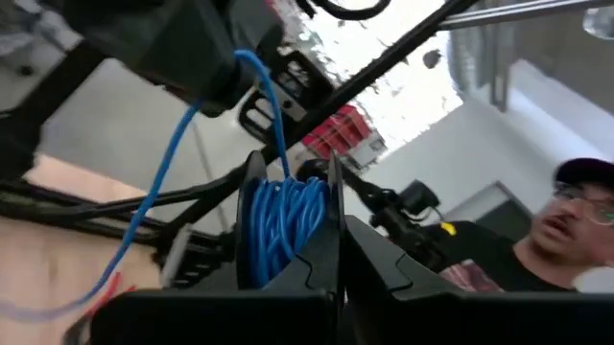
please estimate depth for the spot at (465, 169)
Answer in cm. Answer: That's 318.5 centimetres.
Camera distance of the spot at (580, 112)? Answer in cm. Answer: 276.1 centimetres, roughly.
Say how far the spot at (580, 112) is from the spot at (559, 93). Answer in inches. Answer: About 10.8 inches, straight-line.
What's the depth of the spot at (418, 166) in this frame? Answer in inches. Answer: Approximately 137.5 inches.
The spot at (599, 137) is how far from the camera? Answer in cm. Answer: About 261.5 centimetres from the camera.
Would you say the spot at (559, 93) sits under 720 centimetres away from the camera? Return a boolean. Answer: True
